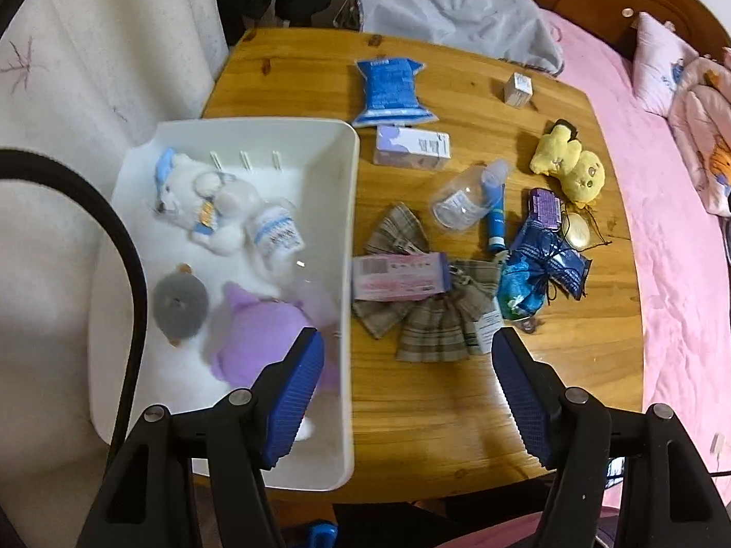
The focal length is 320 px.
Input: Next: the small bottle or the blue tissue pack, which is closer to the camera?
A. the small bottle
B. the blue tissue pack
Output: A
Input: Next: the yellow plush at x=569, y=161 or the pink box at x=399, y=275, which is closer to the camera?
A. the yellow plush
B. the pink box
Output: B
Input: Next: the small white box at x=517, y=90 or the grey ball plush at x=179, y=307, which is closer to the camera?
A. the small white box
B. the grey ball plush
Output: B
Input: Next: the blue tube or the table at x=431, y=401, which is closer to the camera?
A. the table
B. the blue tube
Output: A
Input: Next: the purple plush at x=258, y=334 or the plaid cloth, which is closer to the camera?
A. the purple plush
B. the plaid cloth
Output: A
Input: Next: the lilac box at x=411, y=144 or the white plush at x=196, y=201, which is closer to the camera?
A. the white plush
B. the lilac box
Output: A
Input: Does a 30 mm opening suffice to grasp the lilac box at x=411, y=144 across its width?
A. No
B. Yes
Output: A
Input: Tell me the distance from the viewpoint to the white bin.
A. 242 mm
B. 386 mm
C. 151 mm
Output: A
